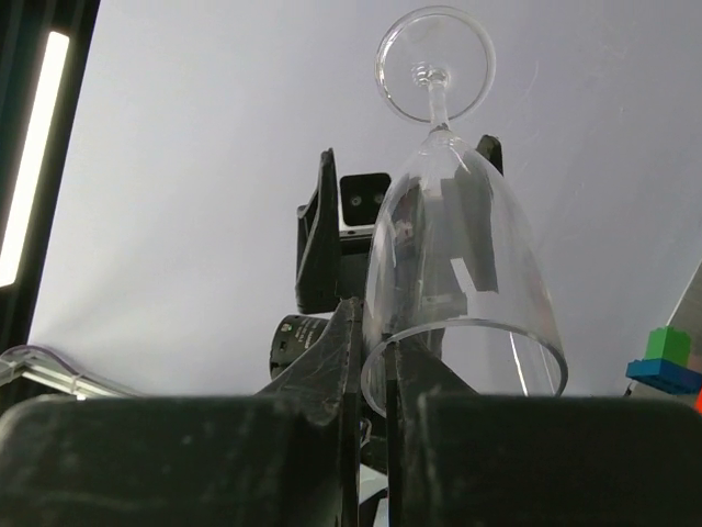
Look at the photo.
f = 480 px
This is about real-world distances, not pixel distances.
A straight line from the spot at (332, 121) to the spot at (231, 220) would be 219 millimeters long.
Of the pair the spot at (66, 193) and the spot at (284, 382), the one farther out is the spot at (66, 193).
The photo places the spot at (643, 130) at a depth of 647 millimeters.
